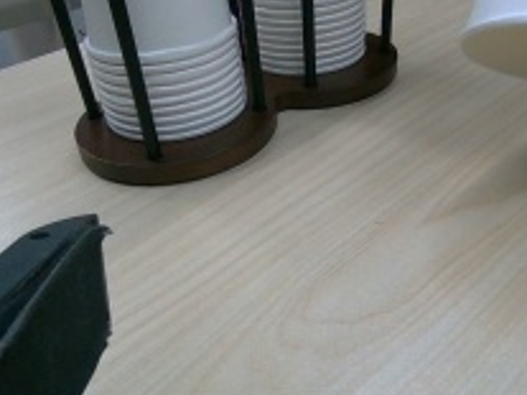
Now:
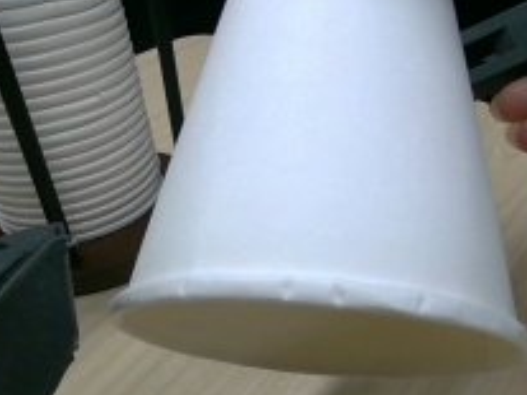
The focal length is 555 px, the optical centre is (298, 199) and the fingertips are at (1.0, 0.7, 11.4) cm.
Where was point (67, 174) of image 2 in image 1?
[323, 19]
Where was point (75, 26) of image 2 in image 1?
out of view
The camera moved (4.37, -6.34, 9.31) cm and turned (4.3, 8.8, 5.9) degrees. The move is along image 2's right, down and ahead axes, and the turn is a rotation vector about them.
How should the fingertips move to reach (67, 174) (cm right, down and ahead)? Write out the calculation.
Same point in image 1: (323, 19)
Lens distortion: small
Corrected for the turn = (323, 19) rotated by (-4.3, -8.8, -5.9) degrees = (222, 66)
Shift in x = 222 - 67 = 155 px
Pixels from centre = 222 - 298 = -76 px
Depth = (focal length × move right - pixels from centre × move ahead) / shift = (555 × 4.37 - (-76) × 9.31) / 155 = (2425.35 - (-707.56)) / 155 = 3132.91 / 155 = 20.2 cm
Right of the camera = (x - centre x) × depth / focal length = (67 - 298) × 20.2 / 555 = -8.4 cm
Down from the camera = (y - centre y) × depth / focal length = (174 - 199) × 20.2 / 555 = -0.9 cm
From the fingertips = (right, down, depth) - fingertips = (-8.4, -0.9, 20.2) - (1.0, 0.7, 11.4) = (-9.4, -1.6, 8.8) cm
Would the fingertips close on that exact spot? no
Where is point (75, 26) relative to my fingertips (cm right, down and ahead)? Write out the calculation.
Same point in image 1: out of view, so can't triangulate
Estimated depth ≈ 19.4 cm
Right of the camera = (x - centre x) × depth / focal length = (75 - 298) × 19.4 / 555 = -7.8 cm
Down from the camera = (y - centre y) × depth / focal length = (26 - 199) × 19.4 / 555 = -6.0 cm
From the fingertips = (right, down, depth) - fingertips = (-7.8, -6.0, 19.4) - (1.0, 0.7, 11.4) = (-8.8, -6.7, 8.0) cm
Would the fingertips close on that exact spot? no
